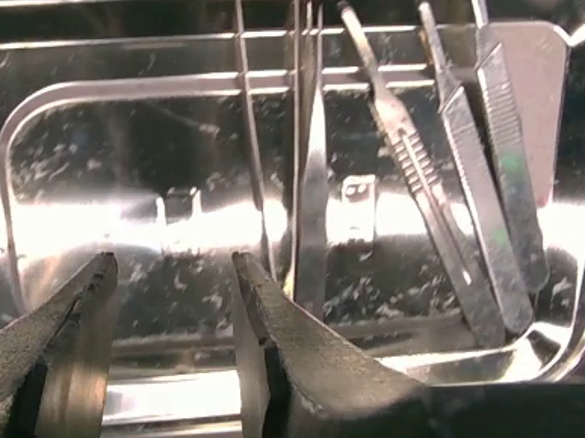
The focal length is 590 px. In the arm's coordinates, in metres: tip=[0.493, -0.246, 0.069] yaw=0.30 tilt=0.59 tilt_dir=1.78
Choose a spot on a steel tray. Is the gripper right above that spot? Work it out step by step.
Steel tray: pixel (44, 112)
Where the gripper would land: (172, 202)
Error right in the picture ≈ -0.039 m
Error up in the picture ≈ 0.030 m
Picture right, in the arm's axes = (cos(yaw), sin(yaw)) = (cos(0.30), sin(0.30)) = (0.955, 0.296)
Picture up, in the arm's axes = (-sin(yaw), cos(yaw)) = (-0.296, 0.955)
Move = error right * picture right + error up * picture up = -0.039 * (0.955, 0.296) + 0.030 * (-0.296, 0.955) = (-0.046, 0.017) m
New position = tip + move = (0.493, -0.246) + (-0.046, 0.017) = (0.447, -0.229) m
Length of the move = sqrt((-0.046)^2 + 0.017^2) = 0.049 m
Lined up (within 0.02 m)? 0.049 >= 0.02, so no
